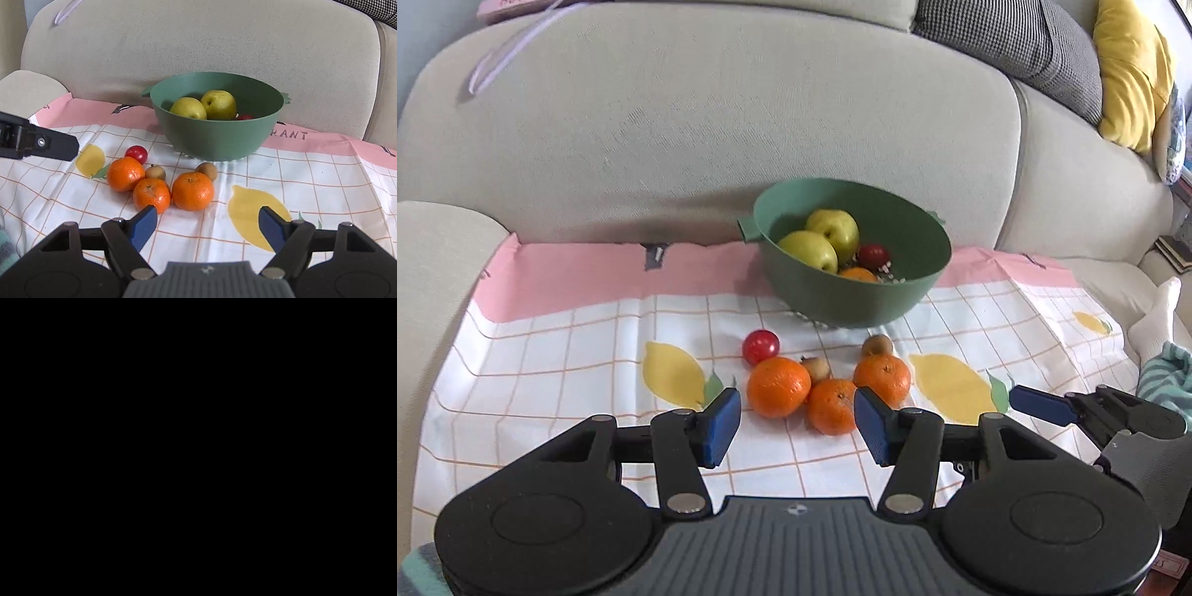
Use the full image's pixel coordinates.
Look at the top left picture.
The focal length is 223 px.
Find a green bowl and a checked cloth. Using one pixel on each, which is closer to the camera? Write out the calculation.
Green bowl: pixel (218, 133), depth ≈ 25.2 cm
Checked cloth: pixel (330, 194), depth ≈ 27.8 cm
Depths: 25.2 < 27.8
Closer to the camera: green bowl
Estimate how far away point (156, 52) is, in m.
0.41
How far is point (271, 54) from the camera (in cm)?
38.9
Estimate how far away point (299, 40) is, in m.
0.37
